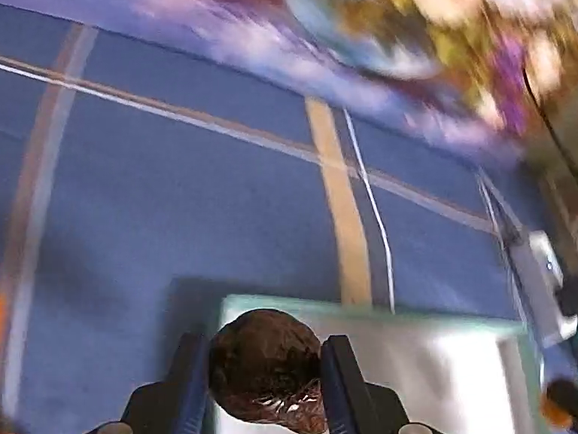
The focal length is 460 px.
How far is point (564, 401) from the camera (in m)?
0.221
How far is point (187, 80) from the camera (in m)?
0.336
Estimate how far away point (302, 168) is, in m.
0.345
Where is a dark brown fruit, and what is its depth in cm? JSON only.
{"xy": [265, 377], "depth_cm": 11.6}
